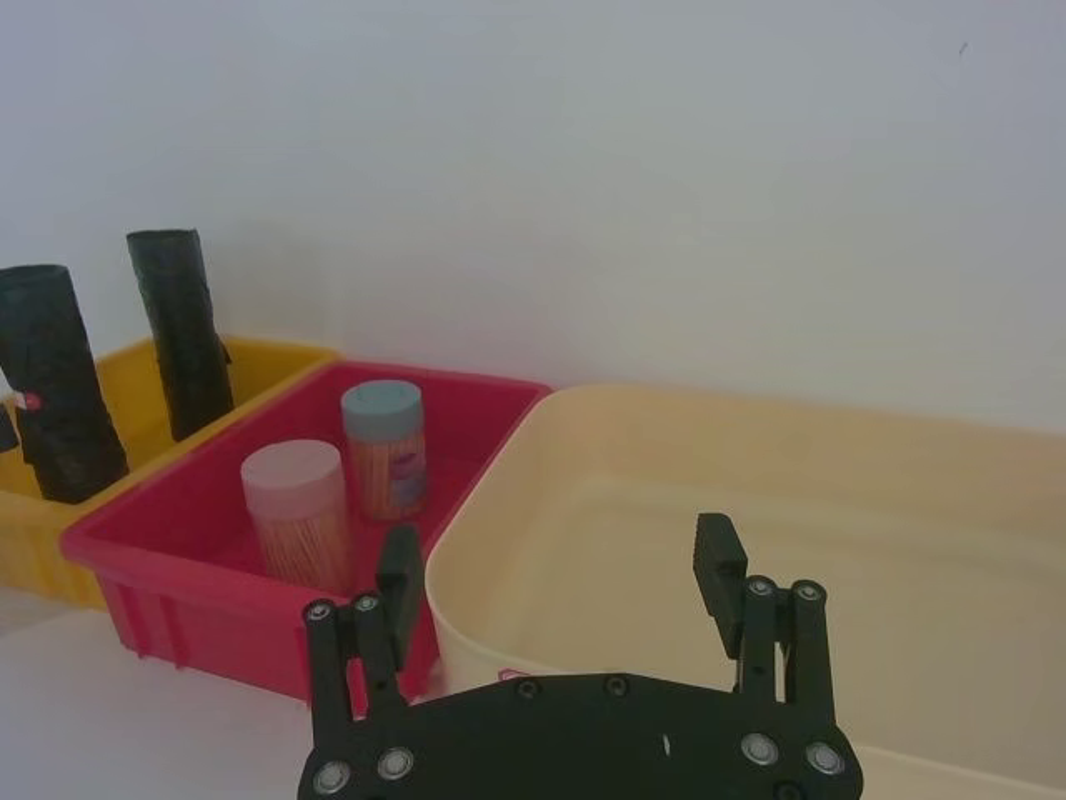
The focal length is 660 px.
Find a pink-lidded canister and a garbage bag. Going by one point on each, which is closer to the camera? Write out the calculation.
Pink-lidded canister: pixel (293, 479), depth ~ 31.9 cm
Garbage bag: pixel (72, 449), depth ~ 37.5 cm
Compare the depths: 31.9 < 37.5
Answer: pink-lidded canister
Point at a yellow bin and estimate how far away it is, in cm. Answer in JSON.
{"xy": [264, 367], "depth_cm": 52.6}
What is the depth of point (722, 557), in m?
0.157
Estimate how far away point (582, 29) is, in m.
0.376
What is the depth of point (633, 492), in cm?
44.1
